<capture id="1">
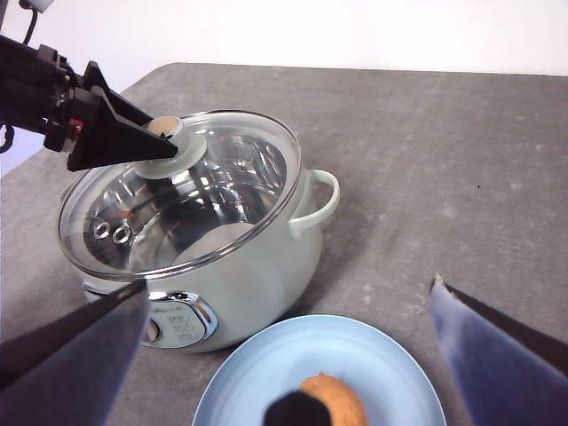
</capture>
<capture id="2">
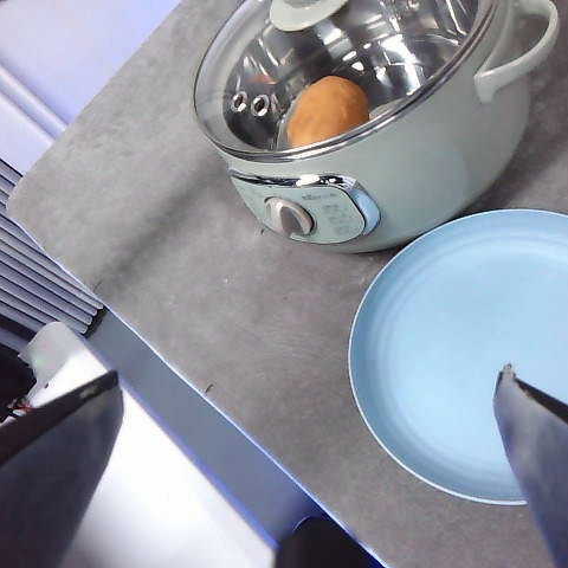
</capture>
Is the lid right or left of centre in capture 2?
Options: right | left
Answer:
right
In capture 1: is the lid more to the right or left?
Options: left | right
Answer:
left
